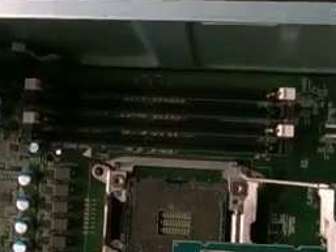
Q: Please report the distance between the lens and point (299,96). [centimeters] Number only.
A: 30.2
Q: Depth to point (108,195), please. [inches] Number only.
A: 11.9
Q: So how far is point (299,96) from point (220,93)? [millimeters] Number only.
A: 45
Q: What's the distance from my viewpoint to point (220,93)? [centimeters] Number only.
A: 30.5
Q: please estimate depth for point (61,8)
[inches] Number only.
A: 6.5
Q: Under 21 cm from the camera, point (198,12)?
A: Yep.
